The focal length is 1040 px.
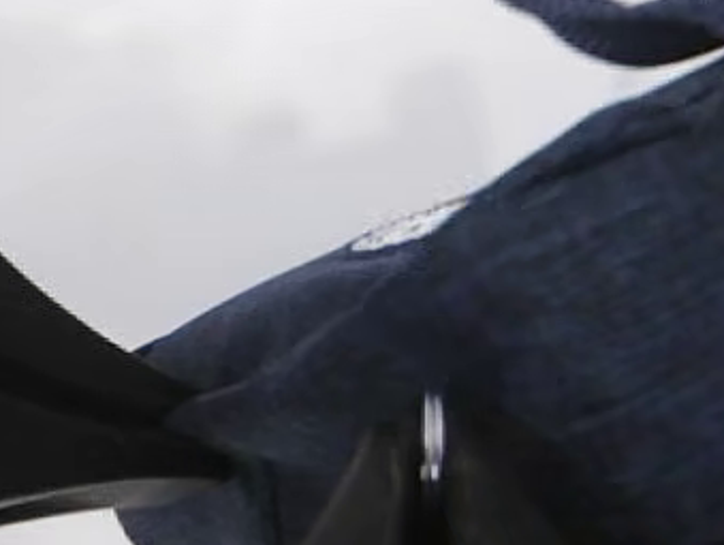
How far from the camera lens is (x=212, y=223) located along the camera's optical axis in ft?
1.39

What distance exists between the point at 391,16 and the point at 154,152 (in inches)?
5.42

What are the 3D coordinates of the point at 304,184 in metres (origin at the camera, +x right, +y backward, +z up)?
(-0.024, -0.437, 0.036)

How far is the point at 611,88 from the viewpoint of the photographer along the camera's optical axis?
18.87 inches

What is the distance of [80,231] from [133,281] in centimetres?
3.3

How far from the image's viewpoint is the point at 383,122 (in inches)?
18.11

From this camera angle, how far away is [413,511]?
0.10 meters

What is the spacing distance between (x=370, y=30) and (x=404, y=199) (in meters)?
0.11

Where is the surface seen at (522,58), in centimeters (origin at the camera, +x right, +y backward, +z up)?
(7.5, -48.9, 10.1)

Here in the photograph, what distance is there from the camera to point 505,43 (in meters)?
0.49

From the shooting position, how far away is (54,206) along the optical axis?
1.395 feet

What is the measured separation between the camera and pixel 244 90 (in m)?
0.47

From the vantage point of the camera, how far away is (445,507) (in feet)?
0.34

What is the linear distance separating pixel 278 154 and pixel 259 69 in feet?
0.17

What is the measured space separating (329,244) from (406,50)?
12.2cm

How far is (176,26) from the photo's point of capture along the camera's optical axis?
49.3 cm

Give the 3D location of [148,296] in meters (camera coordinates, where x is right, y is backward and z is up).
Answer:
(-0.080, -0.400, -0.009)

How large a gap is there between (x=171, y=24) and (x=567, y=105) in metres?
0.19
